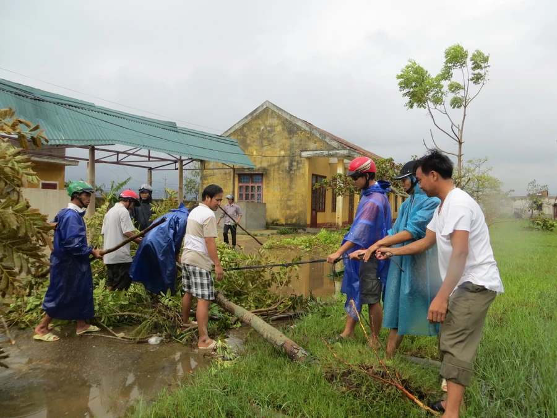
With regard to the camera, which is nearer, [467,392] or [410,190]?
[467,392]

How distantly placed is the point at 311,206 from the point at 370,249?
1620 cm

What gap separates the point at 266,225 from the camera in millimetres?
19781

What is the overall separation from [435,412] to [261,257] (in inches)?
138

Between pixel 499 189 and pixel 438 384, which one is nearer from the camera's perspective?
pixel 438 384

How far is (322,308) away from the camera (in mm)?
5375

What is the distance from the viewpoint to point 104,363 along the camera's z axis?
3896 mm

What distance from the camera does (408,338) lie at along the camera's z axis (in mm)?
4102

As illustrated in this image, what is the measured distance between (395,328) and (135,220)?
4.86m

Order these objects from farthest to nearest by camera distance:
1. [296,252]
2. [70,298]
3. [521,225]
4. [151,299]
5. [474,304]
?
[521,225] → [296,252] → [151,299] → [70,298] → [474,304]

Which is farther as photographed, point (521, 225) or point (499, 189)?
point (521, 225)

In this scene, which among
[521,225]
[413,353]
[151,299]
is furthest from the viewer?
[521,225]

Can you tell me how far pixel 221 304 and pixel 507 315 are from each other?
330 cm

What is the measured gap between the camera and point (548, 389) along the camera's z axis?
2.63 metres

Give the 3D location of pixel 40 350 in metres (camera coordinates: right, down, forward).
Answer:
(-2.58, 1.53, 4.19)

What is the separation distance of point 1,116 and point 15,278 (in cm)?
121

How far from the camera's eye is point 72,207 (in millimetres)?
4406

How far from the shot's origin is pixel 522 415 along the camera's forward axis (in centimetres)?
249

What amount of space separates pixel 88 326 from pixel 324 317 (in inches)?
116

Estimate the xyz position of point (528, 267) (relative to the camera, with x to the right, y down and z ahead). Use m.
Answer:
(5.00, 1.16, 7.71)

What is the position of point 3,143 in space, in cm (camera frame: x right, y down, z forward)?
(-203, -48, 286)

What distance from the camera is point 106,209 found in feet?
21.5

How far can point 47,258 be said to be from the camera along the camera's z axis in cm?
326
